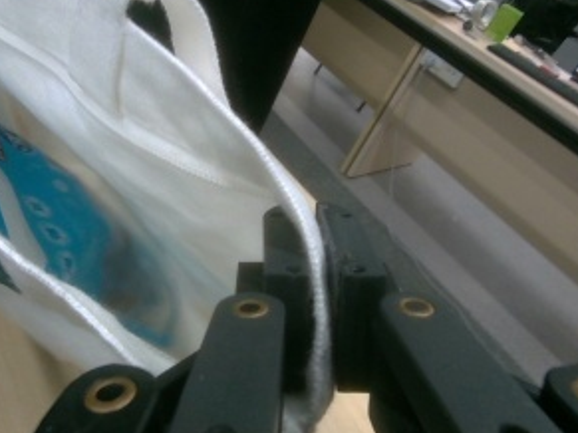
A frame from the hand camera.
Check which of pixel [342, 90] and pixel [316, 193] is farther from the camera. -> Given pixel [342, 90] and pixel [316, 193], the farther one from the lens is pixel [342, 90].
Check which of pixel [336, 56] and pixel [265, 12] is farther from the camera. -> Given pixel [336, 56] and pixel [265, 12], the farther one from the lens is pixel [336, 56].
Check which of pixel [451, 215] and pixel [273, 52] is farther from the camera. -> Given pixel [451, 215] and pixel [273, 52], the farther one from the lens is pixel [451, 215].
